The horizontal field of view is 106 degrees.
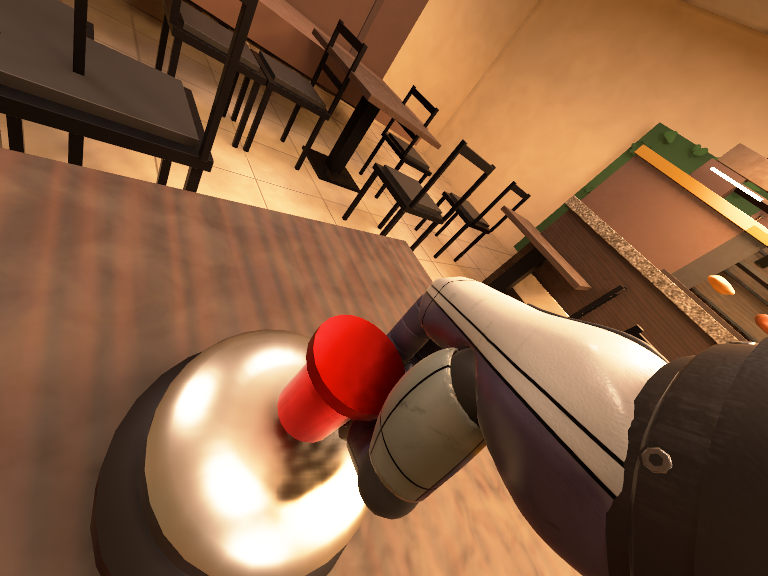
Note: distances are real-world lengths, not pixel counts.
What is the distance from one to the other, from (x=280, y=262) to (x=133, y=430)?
212 millimetres

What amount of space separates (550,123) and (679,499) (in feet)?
19.87

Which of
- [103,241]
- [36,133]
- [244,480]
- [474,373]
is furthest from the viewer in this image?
[36,133]

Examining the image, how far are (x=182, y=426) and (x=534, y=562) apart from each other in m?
0.34

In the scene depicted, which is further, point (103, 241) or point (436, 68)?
point (436, 68)

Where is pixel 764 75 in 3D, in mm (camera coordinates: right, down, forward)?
(4304, -2404, 3267)

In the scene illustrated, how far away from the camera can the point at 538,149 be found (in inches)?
190.68

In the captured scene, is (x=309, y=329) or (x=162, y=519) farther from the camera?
(x=309, y=329)

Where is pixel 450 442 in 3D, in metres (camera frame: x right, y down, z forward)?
(0.018, 0.041, 0.077)

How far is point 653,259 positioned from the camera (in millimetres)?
2499

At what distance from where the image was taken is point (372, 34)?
3.46 metres

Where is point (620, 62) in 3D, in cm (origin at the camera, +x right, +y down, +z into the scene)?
(338.8, -323.0, 413.8)

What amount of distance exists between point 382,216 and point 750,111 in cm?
450.8

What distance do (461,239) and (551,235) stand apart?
4.598ft

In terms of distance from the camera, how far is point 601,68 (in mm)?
4286

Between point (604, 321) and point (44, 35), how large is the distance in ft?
10.03

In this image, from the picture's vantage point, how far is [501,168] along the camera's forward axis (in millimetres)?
5256

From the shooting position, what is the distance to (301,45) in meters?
2.22

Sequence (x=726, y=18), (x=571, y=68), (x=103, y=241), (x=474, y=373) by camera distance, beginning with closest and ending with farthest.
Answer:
1. (x=474, y=373)
2. (x=103, y=241)
3. (x=726, y=18)
4. (x=571, y=68)

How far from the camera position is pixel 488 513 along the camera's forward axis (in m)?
0.28

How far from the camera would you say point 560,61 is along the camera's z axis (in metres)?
4.65

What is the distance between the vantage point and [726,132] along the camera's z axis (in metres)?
3.45

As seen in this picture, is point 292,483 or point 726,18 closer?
point 292,483
